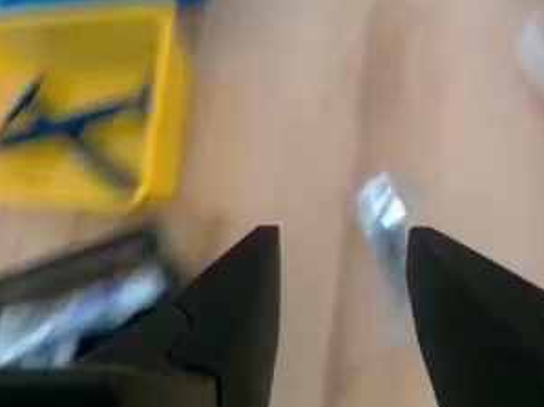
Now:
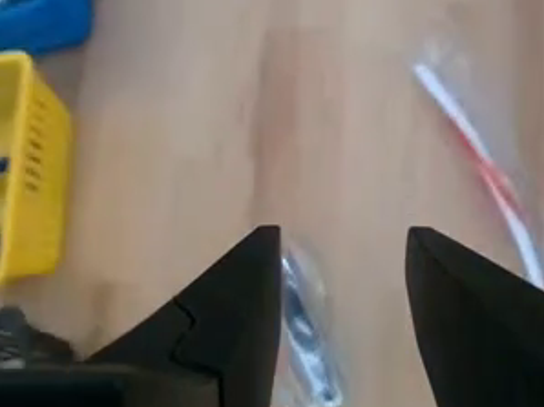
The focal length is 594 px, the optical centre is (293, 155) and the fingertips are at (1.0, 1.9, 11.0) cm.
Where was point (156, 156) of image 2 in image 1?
[267, 107]
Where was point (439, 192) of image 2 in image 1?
[533, 154]
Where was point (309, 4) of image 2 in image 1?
out of view
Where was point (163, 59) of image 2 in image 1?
[275, 21]
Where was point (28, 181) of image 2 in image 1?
[159, 124]
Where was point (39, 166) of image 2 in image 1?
[164, 111]
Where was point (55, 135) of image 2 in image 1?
[176, 84]
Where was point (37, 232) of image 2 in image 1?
[162, 168]
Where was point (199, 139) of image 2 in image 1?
[308, 95]
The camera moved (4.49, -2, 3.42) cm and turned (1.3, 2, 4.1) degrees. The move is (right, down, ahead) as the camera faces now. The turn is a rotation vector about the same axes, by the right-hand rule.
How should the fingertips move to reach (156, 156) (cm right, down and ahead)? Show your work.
Match in image 1: (267, 107)
Lens distortion: small
Corrected for the turn = (267, 107) rotated by (-1.3, -2, -4.1) degrees = (243, 123)
Parallax in x = 243 - 156 = 87 px
Pixels from centre = 243 - 293 = -50 px
Depth = (focal length · move right - pixels from centre · move ahead) / parallax = (594 · 4.49 - (-50) · 3.42) / 87 = (2667.06 - (-171)) / 87 = 2838.06 / 87 = 32.6 cm
Right of the camera = (x - centre x) · depth / focal length = (156 - 293) · 32.6 / 594 = -7.5 cm
Down from the camera = (y - centre y) · depth / focal length = (156 - 155) · 32.6 / 594 = 0.1 cm
From the fingertips = (right, down, depth) - fingertips = (-7.5, 0.1, 32.6) - (1.0, 1.9, 11.0) = (-8.5, -1.8, 21.6) cm
Between the fingers? no
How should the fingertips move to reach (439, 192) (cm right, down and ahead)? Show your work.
Match in image 1: (533, 154)
Lens distortion: small
Corrected for the turn = (533, 154) rotated by (-1.3, -2, -4.1) degrees = (509, 151)
Parallax in x = 509 - 439 = 70 px
Pixels from centre = 509 - 293 = 216 px
Depth = (focal length · move right - pixels from centre · move ahead) / parallax = (594 · 4.49 - 216 · 3.42) / 70 = (2667.06 - 738.72) / 70 = 1928.34 / 70 = 27.5 cm
Right of the camera = (x - centre x) · depth / focal length = (439 - 293) · 27.5 / 594 = 6.8 cm
Down from the camera = (y - centre y) · depth / focal length = (192 - 155) · 27.5 / 594 = 1.7 cm
From the fingertips = (right, down, depth) - fingertips = (6.8, 1.7, 27.5) - (1.0, 1.9, 11.0) = (5.8, -0.2, 16.5) cm
Between the fingers? no
